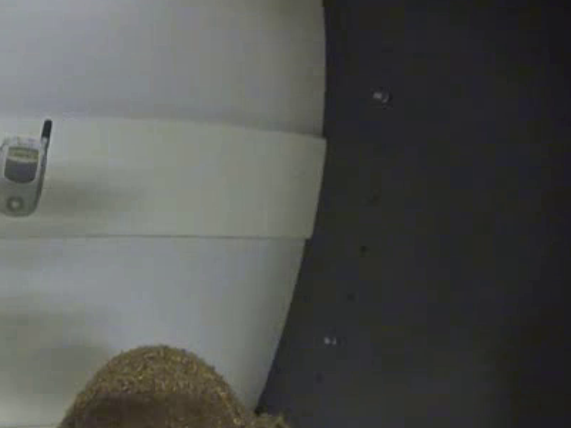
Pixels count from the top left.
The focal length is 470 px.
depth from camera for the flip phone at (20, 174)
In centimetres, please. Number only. 20.5
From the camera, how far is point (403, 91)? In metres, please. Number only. 0.227
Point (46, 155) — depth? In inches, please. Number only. 8.3
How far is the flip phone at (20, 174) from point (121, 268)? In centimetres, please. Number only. 8.2
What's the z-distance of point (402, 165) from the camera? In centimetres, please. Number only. 23.2
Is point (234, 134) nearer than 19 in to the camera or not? yes
